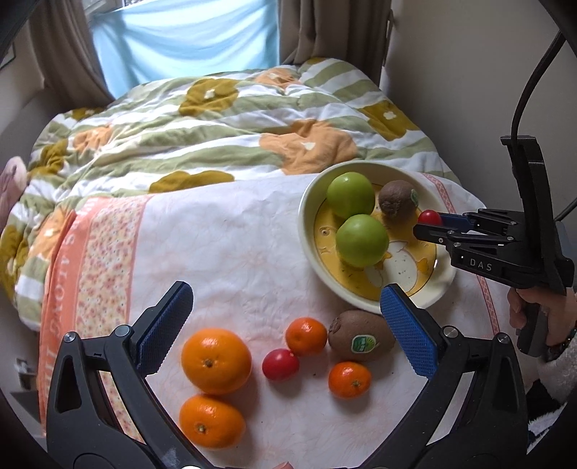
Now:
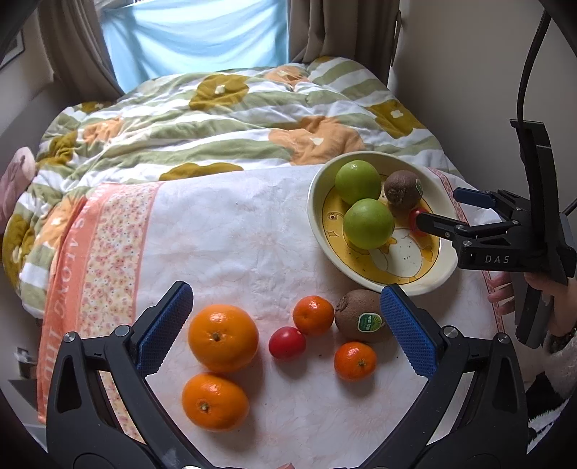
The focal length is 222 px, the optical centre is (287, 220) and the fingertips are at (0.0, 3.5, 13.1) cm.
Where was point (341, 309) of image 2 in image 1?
[334, 331]
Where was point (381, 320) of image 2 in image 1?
[374, 341]
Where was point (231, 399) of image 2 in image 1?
[227, 419]
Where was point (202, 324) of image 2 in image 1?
[195, 349]
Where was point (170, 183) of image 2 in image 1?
[158, 198]
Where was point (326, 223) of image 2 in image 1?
[318, 239]
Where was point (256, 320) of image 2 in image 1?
[249, 342]
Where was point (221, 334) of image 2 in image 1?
[213, 361]
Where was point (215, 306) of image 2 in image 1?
[206, 330]
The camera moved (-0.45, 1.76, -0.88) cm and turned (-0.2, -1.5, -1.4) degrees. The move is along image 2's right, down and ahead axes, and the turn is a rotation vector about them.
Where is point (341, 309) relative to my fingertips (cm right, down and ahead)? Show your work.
In image 1: (334, 331)
Lens distortion: too large to triangulate
Estimated depth ≈ 17.8 cm
Right of the camera ≈ 4.7 cm
Down from the camera ≈ 7.7 cm
Offset = (right, down, depth) − fingertips = (4.7, 7.7, 17.8) − (0.0, 3.5, 13.1) = (4.7, 4.2, 4.7) cm
If I closed now, would that point be between the fingertips? no
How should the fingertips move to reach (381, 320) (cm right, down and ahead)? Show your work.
In image 1: (374, 341)
Lens distortion: too large to triangulate
Estimated depth ≈ 16.2 cm
Right of the camera ≈ 7.9 cm
Down from the camera ≈ 8.5 cm
Offset = (right, down, depth) − fingertips = (7.9, 8.5, 16.2) − (0.0, 3.5, 13.1) = (7.9, 5.0, 3.1) cm
If I closed now, would that point be between the fingertips? no
